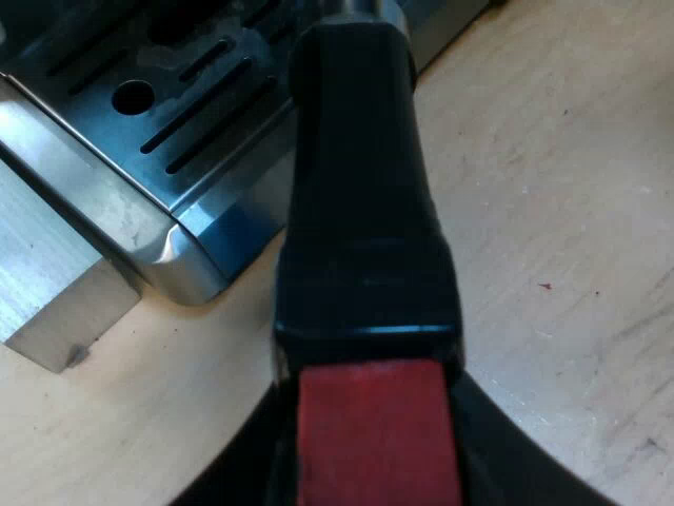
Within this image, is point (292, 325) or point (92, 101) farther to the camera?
point (92, 101)

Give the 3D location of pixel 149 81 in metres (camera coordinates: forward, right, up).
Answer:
(0.290, -0.088, 0.085)

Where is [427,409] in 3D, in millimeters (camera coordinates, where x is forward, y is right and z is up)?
(80, 10, -18)

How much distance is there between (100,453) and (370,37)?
0.233 m

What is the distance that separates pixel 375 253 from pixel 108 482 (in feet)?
0.774

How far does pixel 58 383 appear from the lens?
0.966ft

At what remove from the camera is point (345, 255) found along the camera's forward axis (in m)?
0.088

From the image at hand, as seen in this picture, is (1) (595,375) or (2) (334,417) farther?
(1) (595,375)

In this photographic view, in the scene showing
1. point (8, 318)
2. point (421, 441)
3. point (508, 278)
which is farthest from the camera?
point (508, 278)

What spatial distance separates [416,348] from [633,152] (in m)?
0.301

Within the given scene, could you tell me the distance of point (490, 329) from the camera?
0.302 meters

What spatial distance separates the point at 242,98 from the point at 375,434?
0.235 m

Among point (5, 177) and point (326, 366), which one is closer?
point (326, 366)

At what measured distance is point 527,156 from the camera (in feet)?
1.111

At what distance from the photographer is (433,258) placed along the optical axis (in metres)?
0.090

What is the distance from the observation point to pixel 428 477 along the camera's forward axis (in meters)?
0.075

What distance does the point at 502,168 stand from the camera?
1.103 feet

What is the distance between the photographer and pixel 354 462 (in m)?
0.076

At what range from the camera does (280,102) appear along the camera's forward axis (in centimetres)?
28.6

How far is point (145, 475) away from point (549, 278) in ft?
0.677

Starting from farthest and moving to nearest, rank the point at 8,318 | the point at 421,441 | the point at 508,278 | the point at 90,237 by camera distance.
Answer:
1. the point at 508,278
2. the point at 90,237
3. the point at 8,318
4. the point at 421,441

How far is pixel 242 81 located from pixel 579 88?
7.40 inches

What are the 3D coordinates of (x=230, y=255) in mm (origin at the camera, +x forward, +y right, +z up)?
(286, -52, 6)
